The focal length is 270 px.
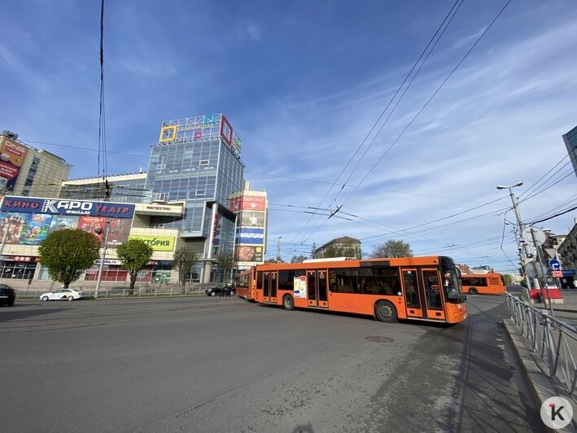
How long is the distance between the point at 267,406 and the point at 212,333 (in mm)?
5972

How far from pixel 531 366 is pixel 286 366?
16.1 feet

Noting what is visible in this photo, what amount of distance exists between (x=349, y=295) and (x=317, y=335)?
540 cm

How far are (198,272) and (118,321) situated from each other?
4420 cm

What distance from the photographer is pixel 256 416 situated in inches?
149

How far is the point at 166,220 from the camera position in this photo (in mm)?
58312

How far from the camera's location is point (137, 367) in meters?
5.70

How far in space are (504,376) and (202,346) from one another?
7.04 meters

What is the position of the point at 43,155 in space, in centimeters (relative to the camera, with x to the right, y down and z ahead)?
(-6974, -1726, 7794)

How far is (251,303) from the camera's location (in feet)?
80.0

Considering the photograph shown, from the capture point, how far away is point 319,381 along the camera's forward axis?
5.13 metres

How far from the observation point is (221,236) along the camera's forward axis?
63.0 m

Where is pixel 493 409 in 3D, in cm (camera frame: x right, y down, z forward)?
(305, 287, 407)

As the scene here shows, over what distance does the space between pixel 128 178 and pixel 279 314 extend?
71770 millimetres

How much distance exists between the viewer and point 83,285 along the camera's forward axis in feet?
151

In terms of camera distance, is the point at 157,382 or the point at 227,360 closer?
the point at 157,382

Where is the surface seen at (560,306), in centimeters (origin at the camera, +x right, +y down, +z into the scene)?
(1866, 617, 1880)

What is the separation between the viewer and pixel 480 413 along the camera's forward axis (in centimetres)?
393

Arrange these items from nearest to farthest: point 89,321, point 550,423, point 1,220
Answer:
point 550,423 → point 89,321 → point 1,220

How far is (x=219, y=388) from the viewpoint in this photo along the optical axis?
465 centimetres

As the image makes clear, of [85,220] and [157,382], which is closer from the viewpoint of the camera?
[157,382]

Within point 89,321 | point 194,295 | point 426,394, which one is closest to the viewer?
point 426,394
